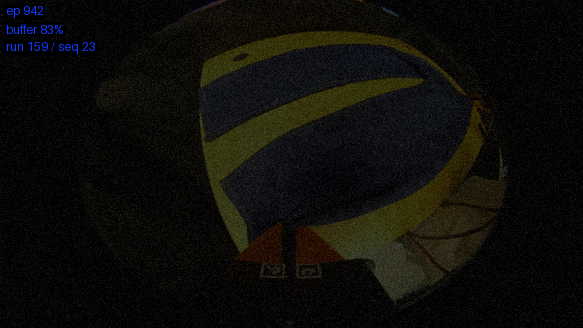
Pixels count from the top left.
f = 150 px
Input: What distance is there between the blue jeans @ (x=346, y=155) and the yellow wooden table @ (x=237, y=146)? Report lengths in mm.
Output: 166 millimetres
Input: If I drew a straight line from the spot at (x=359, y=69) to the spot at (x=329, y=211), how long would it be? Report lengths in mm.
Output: 335 millimetres
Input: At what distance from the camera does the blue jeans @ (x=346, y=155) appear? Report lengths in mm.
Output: 193 millimetres
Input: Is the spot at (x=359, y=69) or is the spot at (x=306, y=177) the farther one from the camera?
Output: the spot at (x=359, y=69)
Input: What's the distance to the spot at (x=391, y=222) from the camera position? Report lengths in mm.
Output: 165 millimetres
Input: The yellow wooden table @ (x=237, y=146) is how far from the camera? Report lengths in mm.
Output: 217 millimetres
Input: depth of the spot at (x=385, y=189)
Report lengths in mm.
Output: 169 millimetres
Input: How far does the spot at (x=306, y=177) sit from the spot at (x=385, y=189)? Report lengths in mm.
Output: 114 millimetres
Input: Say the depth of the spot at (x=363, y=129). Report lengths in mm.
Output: 196 millimetres
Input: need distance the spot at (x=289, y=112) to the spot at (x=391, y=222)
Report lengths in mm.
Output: 250 millimetres
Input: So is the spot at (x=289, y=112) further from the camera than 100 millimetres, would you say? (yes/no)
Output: yes
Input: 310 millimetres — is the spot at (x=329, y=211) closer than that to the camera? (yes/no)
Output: yes
